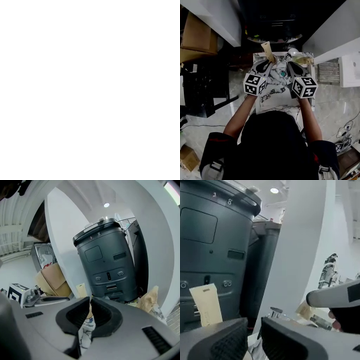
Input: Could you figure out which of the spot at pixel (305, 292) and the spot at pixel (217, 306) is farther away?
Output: the spot at pixel (305, 292)
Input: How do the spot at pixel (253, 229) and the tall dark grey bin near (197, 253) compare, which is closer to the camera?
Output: the tall dark grey bin near (197, 253)
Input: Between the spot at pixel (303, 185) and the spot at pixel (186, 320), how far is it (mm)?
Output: about 939 mm
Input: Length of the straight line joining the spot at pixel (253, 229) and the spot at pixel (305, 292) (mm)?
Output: about 684 mm
